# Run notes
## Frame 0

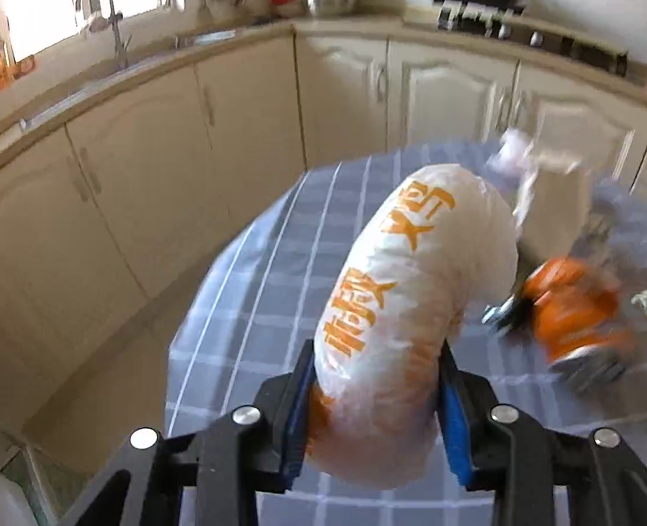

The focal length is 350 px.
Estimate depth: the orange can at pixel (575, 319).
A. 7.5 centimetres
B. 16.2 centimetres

B

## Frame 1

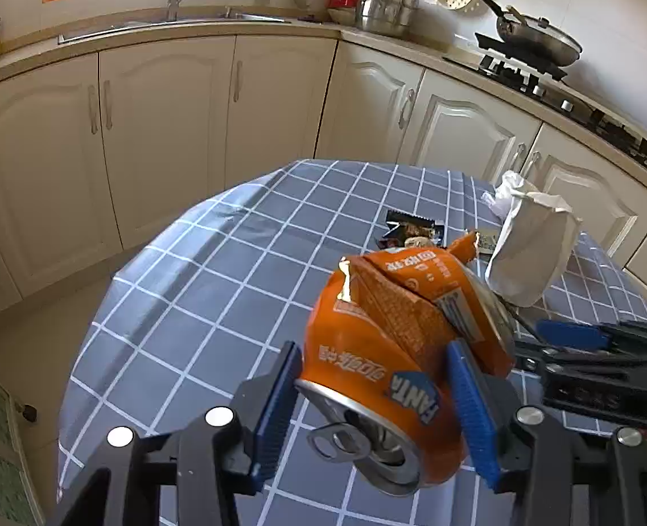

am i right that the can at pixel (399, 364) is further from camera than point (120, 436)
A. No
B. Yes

B

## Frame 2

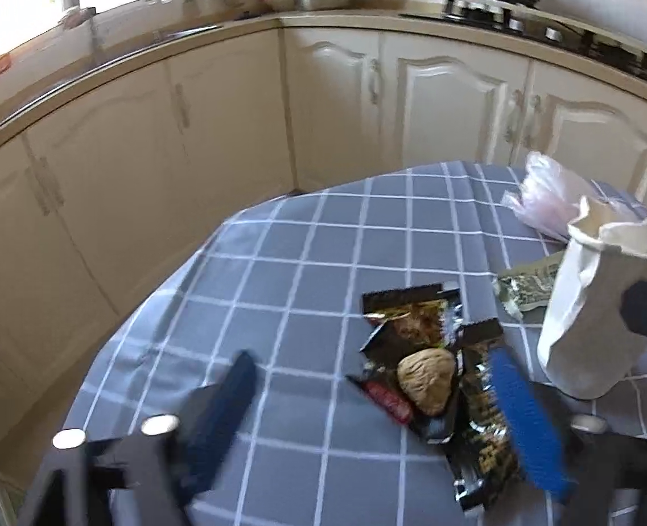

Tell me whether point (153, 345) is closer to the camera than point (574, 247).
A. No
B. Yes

A

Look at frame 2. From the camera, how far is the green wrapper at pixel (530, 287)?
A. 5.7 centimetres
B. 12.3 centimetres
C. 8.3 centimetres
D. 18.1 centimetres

D

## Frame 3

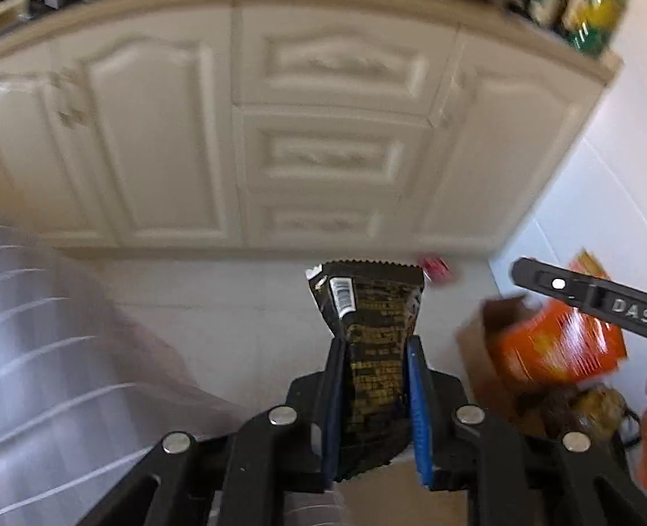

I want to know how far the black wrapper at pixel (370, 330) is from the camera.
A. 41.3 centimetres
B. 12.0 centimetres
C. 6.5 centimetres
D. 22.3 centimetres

B

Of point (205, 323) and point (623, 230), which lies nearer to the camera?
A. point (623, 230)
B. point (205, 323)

A

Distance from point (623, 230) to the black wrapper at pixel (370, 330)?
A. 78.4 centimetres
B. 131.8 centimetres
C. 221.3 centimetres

A

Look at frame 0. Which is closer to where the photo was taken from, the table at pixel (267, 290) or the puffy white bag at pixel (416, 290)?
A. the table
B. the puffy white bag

B

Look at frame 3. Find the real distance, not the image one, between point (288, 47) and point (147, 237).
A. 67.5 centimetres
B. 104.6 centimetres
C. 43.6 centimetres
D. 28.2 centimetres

A

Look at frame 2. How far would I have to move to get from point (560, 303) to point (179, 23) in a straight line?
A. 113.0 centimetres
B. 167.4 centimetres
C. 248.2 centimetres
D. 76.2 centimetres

B

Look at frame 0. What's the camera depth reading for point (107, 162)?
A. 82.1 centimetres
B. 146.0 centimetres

A

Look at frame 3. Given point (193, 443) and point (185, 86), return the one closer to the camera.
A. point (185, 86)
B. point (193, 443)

B

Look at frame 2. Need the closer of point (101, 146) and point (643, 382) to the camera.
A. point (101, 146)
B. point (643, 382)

B

